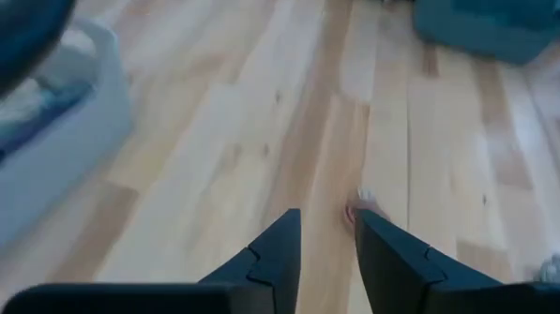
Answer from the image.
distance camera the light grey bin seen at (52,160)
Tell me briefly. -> Depth: 21.1 centimetres.
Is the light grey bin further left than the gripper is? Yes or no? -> Yes.
